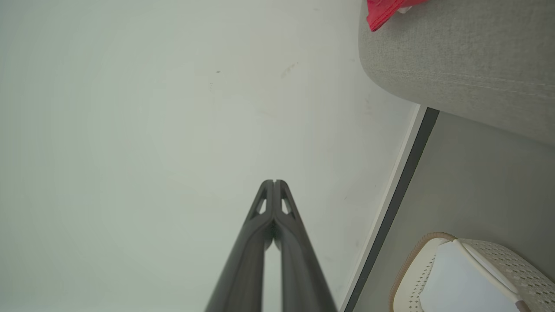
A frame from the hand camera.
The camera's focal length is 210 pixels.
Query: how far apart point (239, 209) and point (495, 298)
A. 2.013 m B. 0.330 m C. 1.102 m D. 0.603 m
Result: D. 0.603 m
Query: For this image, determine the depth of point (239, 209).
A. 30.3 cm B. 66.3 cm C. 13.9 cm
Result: B. 66.3 cm
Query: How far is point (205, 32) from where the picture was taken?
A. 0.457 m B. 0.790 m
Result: A. 0.457 m
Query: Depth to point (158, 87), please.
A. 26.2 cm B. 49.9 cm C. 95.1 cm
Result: B. 49.9 cm
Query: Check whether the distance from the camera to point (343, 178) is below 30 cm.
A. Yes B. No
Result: B. No
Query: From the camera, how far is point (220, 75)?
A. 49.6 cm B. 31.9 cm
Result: A. 49.6 cm
